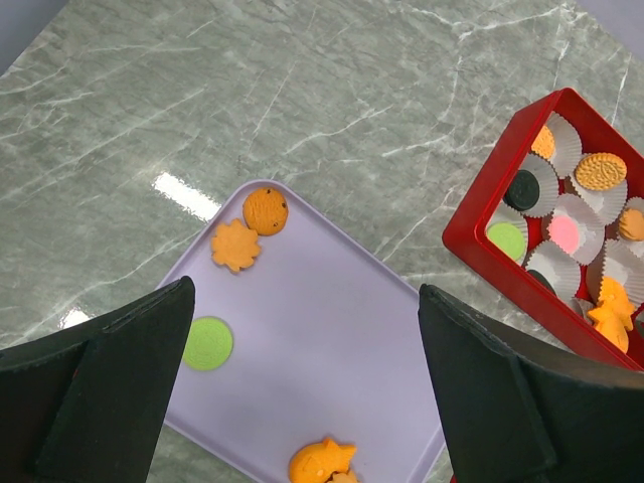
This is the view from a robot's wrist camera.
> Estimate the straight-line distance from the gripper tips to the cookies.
About 8.1 inches
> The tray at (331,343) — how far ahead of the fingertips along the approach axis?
About 3.2 inches
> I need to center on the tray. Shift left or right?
Right
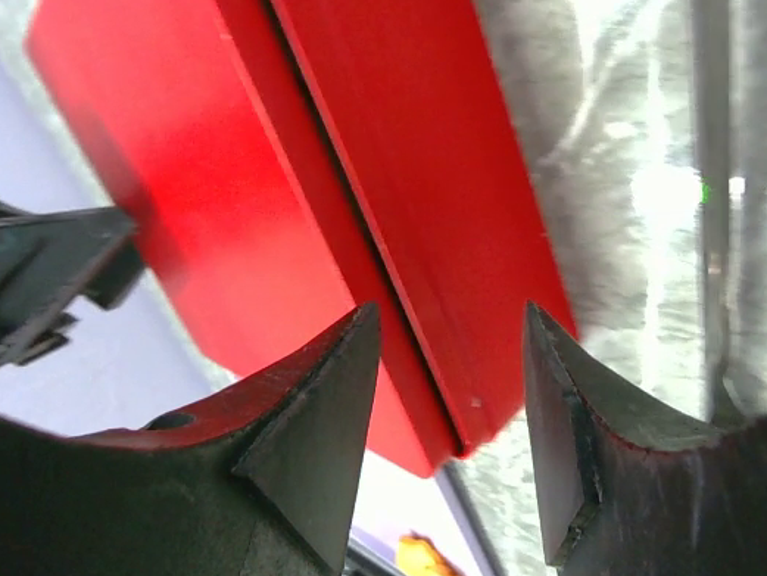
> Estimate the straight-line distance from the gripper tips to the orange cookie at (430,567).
About 15.1 inches
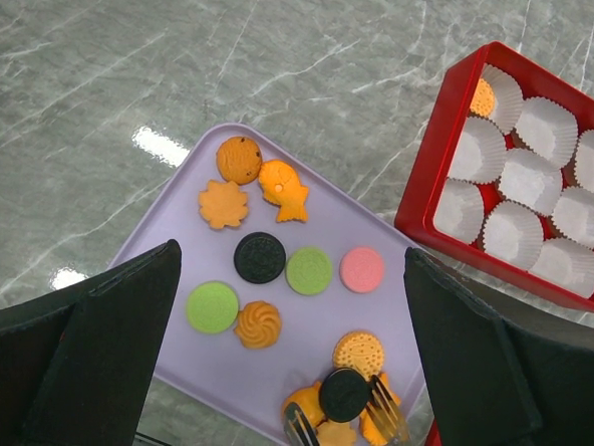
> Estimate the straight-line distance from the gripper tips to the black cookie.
About 9.8 inches
